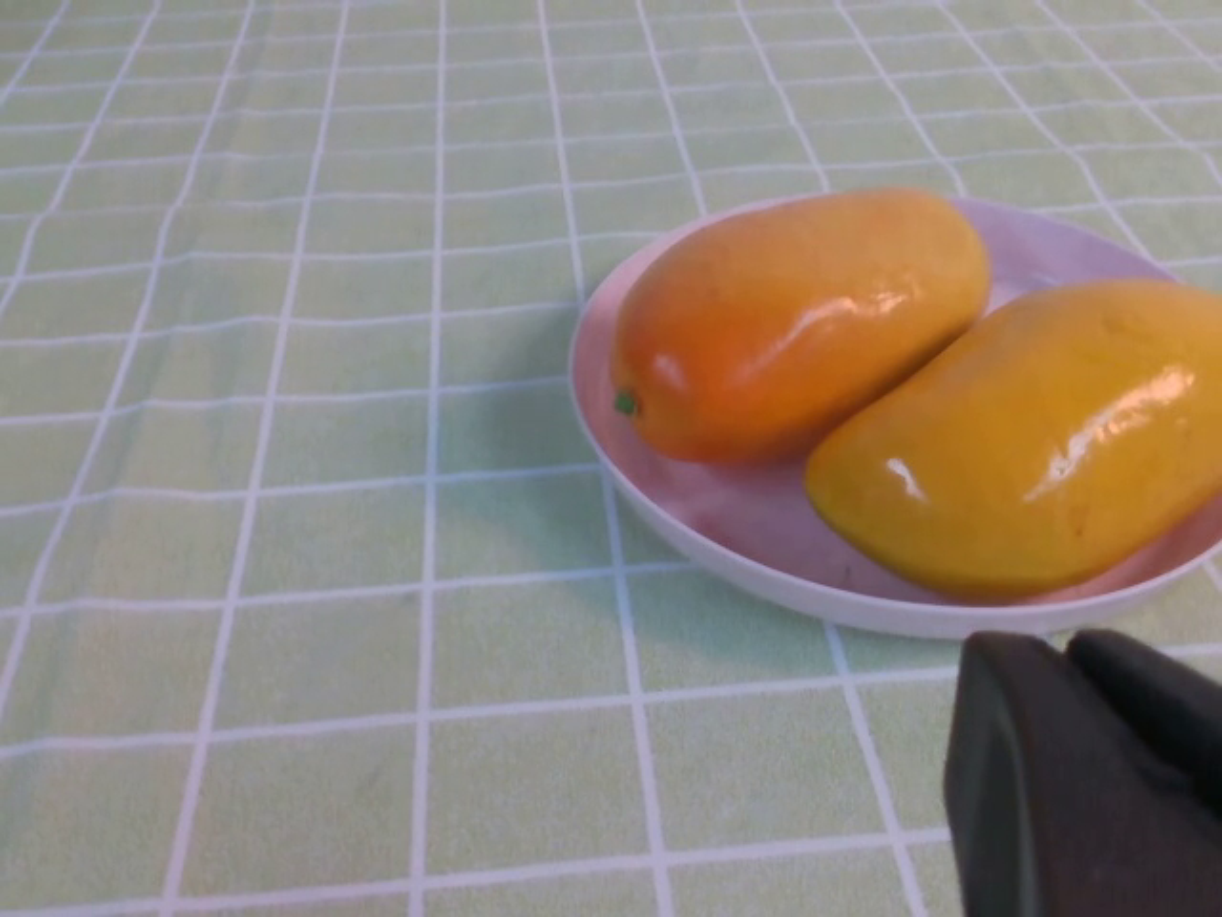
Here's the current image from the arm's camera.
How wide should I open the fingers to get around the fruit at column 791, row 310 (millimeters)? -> Around 62 mm
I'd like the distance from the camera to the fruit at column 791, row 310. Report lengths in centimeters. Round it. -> Around 28 cm
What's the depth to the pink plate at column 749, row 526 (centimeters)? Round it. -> Around 30 cm
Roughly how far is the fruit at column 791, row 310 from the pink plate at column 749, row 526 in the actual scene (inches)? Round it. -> Around 2 in
